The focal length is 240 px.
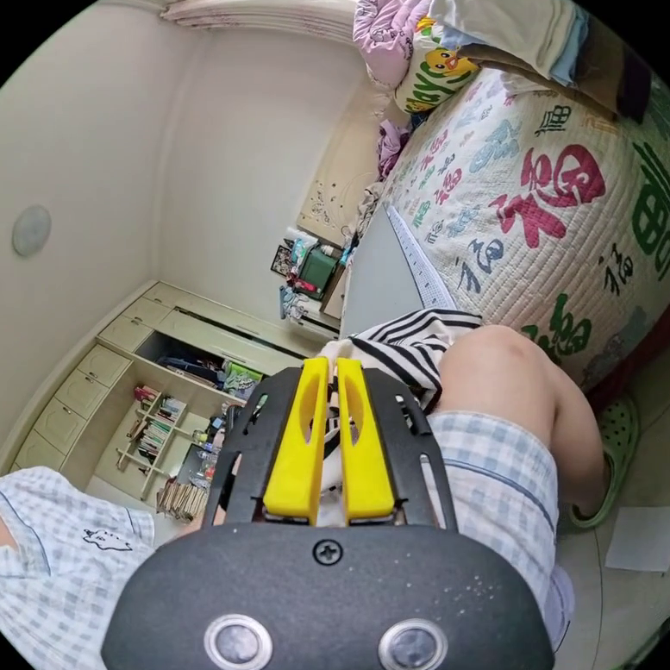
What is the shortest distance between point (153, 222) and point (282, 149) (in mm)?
1877

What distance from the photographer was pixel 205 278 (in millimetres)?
2904

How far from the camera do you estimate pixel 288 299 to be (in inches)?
99.33

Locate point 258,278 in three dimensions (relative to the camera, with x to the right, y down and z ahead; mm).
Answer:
(-938, -701, 2873)

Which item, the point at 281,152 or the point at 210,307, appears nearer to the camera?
the point at 281,152

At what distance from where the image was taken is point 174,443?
2085mm

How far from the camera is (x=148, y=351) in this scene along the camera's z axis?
2.313m

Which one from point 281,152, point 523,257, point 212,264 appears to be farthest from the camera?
point 212,264

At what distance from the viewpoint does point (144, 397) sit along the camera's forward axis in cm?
221.2

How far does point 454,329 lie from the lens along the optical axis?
11.95 inches

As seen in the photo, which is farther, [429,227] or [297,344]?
[297,344]

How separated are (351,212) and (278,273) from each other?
1.117 meters

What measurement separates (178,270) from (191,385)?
1.693 m

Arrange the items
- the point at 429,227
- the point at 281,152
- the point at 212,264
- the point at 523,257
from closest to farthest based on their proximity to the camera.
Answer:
the point at 523,257 → the point at 429,227 → the point at 281,152 → the point at 212,264

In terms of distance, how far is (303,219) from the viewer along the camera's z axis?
7.794ft

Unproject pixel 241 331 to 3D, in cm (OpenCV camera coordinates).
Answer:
(-116.2, -6.0, 287.2)

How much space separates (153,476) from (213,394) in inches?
42.21

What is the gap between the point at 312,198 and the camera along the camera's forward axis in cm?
224.6

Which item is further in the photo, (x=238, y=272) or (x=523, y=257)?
(x=238, y=272)

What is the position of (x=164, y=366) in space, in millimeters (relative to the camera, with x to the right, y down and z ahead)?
(-1873, 302, 2255)

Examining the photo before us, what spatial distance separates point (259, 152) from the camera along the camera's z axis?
6.687 feet

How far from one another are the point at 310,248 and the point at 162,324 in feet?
6.347

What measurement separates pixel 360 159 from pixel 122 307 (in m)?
3.157
